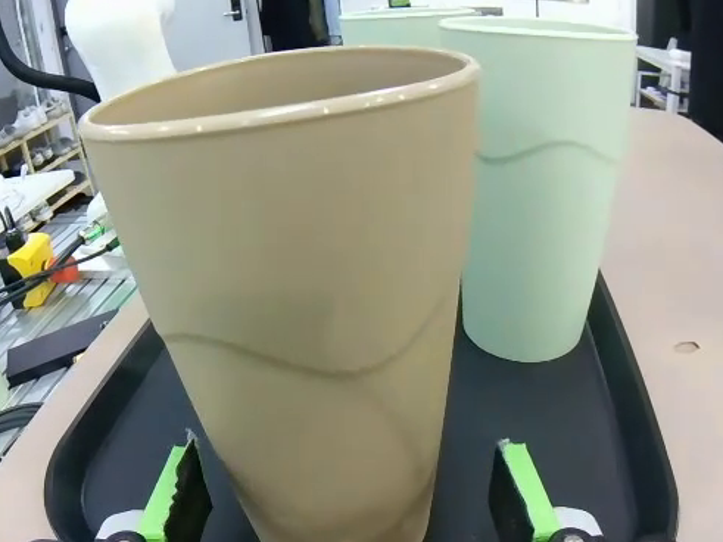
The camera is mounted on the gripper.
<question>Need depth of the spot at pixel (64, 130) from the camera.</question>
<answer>119.7 inches</answer>
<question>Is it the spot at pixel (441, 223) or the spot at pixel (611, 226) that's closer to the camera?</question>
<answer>the spot at pixel (441, 223)</answer>
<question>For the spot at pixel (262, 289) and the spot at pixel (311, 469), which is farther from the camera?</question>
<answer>the spot at pixel (311, 469)</answer>
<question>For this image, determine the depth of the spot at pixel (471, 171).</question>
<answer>4.1 inches</answer>
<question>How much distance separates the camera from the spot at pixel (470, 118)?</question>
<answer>3.7 inches</answer>
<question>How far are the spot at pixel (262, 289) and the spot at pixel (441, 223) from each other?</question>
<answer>1.4 inches</answer>
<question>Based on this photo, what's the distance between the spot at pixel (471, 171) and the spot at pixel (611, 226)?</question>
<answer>13.1 inches</answer>
